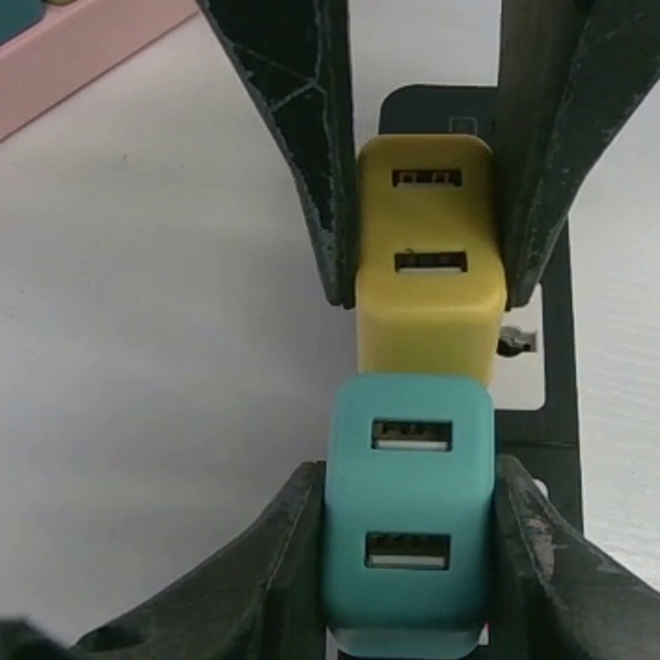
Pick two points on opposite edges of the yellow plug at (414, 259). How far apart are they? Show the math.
True size ≈ 2.4 cm
Endpoints: (360, 259), (500, 259)
Size in pixels = 500 - 360 = 140 px
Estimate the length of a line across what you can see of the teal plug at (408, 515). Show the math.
True size ≈ 4.3 cm
Endpoints: (401, 657), (415, 376)
Size in pixels = √((415 - 401)² + (657 - 376)²) = 281 px
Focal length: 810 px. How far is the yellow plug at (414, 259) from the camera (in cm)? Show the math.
Distance = focal length × true size / size in pixels = 810 × 2.4 / 140 = 13.9 cm
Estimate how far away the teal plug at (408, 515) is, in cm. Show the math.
Distance = focal length × true size / size in pixels = 810 × 4.3 / 281 = 12.4 cm
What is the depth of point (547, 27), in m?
0.103
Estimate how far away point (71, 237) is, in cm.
22.7
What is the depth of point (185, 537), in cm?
19.2
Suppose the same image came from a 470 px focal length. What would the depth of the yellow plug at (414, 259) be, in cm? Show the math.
Distance = focal length × true size / size in pixels = 470 × 2.4 / 140 = 8.1 cm
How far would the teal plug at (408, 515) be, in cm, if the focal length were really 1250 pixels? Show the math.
Distance = focal length × true size / size in pixels = 1250 × 4.3 / 281 = 19.1 cm
